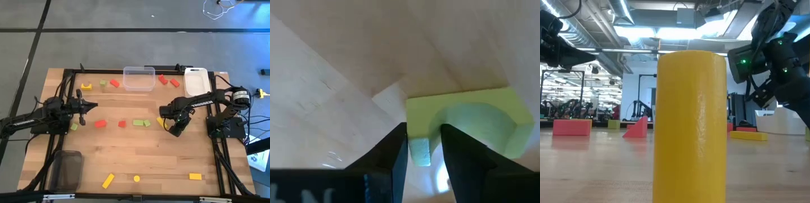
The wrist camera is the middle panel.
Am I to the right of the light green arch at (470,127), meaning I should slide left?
no
